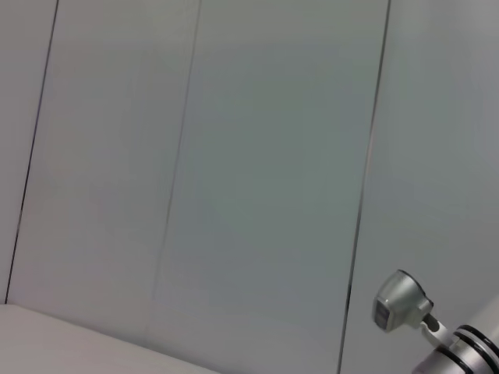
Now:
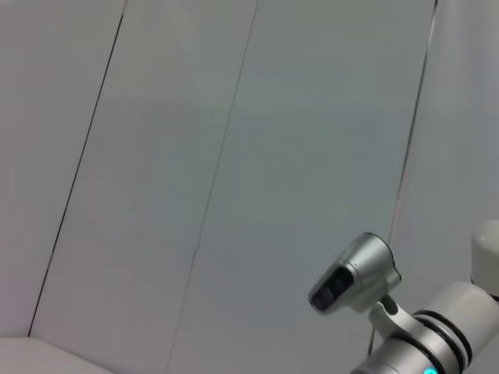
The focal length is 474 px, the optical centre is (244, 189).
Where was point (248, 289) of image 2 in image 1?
[225, 238]
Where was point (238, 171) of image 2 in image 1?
[206, 118]
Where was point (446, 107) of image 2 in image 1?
[416, 34]
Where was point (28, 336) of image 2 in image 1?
[5, 302]
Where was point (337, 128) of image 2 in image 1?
[305, 65]
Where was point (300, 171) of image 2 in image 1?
[270, 113]
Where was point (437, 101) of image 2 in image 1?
[407, 28]
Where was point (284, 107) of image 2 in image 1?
[248, 45]
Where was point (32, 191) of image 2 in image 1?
out of view
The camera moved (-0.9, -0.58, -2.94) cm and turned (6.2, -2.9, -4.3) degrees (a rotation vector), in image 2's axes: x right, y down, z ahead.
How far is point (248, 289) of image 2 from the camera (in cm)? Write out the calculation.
Same point in image 1: (225, 238)
Lens distortion: small
Corrected for the turn = (225, 238) rotated by (-6.2, 2.9, 4.3) degrees = (243, 290)
Parallax in x = 243 - 248 = -5 px, too small to triangulate
Depth ≈ 89.6 cm
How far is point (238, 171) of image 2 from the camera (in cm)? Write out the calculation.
Same point in image 1: (206, 118)
Lens distortion: small
Corrected for the turn = (206, 118) rotated by (-6.2, 2.9, 4.3) degrees = (234, 168)
Parallax in x = 234 - 238 = -4 px, too small to triangulate
Depth ≈ 97.3 cm
